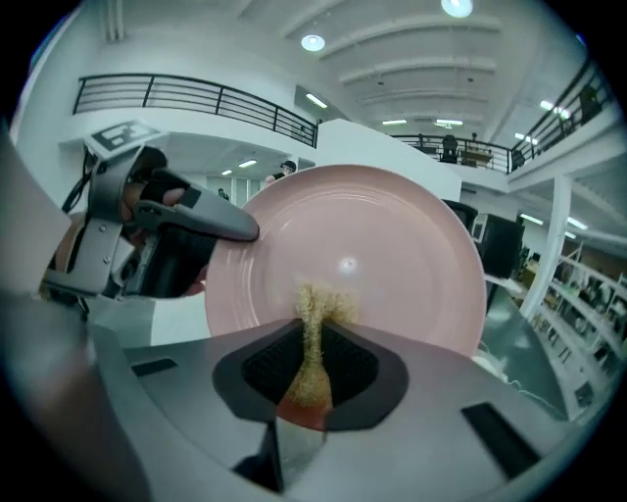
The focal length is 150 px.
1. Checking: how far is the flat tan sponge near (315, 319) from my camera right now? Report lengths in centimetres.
roughly 10 centimetres
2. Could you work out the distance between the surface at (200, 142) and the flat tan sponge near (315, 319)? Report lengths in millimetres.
roughly 4159 millimetres
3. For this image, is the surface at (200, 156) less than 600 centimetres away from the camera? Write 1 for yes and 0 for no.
1
